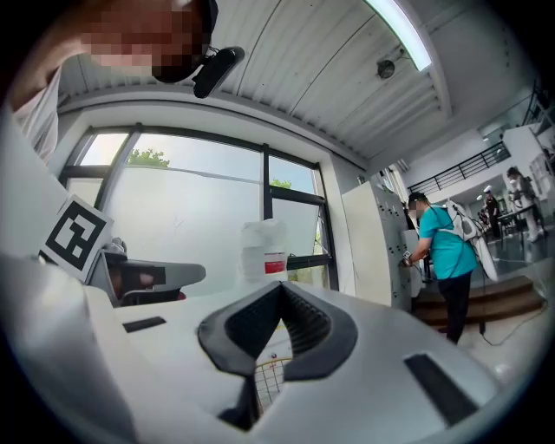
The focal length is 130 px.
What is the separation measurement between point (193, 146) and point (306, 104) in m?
1.455

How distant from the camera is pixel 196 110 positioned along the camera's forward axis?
3.286 ft

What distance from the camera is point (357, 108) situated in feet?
4.229

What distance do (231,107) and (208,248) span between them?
4.941ft

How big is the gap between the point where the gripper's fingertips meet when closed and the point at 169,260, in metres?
1.232

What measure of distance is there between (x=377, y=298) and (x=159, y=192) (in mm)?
2347

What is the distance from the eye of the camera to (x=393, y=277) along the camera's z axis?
38.47 inches

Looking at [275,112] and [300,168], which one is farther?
[300,168]

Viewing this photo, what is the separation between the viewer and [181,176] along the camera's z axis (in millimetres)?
1095

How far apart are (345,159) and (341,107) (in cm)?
89.7

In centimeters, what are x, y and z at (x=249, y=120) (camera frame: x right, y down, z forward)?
(-36.3, -112.2, 126.1)

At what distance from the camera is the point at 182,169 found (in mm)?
1114

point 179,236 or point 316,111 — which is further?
point 316,111

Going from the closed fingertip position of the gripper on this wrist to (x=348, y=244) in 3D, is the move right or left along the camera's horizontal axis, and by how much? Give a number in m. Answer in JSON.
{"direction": "right", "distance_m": 0.794}

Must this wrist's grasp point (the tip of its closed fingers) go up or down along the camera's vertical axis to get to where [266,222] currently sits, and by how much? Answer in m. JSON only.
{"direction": "up", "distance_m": 0.039}

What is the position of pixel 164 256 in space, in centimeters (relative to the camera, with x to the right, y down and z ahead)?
(-97.5, 30.6, 85.8)

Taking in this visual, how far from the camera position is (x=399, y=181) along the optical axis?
15.173 ft

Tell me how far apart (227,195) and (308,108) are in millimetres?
1485

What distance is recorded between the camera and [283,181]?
1.704m

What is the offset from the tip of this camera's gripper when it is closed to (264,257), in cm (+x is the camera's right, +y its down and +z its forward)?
(-6.9, 12.3, 49.1)

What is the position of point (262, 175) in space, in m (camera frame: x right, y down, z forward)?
(-0.218, -0.507, 1.458)

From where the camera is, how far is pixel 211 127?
125.6cm

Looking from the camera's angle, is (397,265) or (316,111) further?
(316,111)

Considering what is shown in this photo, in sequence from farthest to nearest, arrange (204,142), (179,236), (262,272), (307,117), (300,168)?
(300,168) → (307,117) → (204,142) → (179,236) → (262,272)

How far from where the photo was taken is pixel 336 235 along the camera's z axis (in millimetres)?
1600

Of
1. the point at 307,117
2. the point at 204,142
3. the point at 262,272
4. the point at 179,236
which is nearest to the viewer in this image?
the point at 262,272

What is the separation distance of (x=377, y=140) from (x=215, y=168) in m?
2.585
